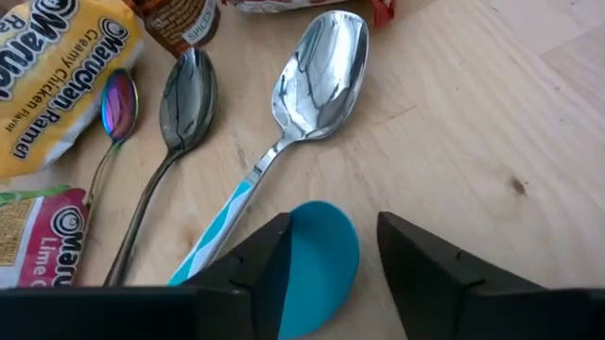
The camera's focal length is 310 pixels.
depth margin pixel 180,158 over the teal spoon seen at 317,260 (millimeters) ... 54
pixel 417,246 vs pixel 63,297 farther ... pixel 417,246
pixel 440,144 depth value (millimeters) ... 113
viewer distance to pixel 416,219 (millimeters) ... 106
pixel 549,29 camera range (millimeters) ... 113
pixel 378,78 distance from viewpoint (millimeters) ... 133
